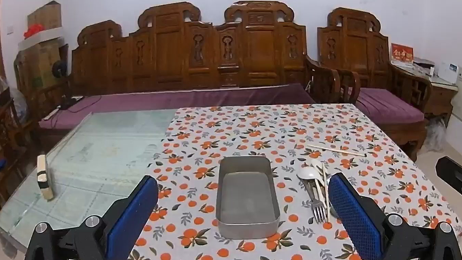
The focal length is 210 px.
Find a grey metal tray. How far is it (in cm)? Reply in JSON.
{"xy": [248, 209], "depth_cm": 43.2}
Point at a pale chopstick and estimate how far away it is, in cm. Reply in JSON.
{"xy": [335, 150], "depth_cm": 61.9}
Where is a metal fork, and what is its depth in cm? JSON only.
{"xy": [318, 210], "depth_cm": 41.5}
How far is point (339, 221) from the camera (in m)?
0.381
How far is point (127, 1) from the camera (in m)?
1.373
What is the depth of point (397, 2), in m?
1.339
